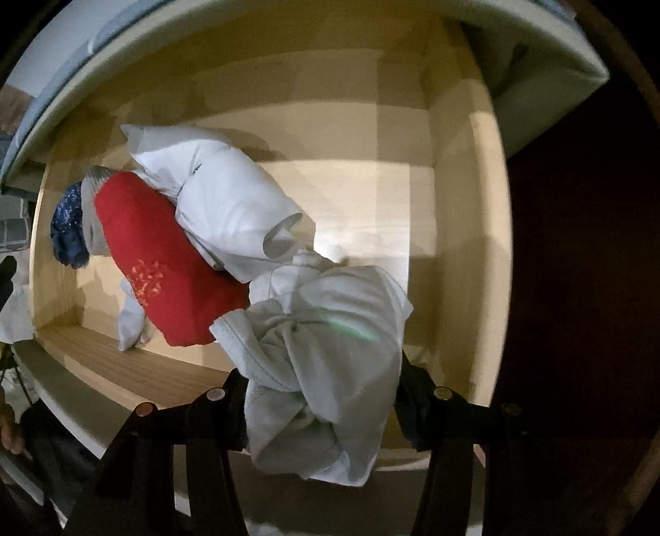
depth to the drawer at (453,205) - 126 mm
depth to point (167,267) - 119 mm
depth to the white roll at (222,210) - 126 mm
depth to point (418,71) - 156 mm
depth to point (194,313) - 124 mm
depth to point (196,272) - 128 mm
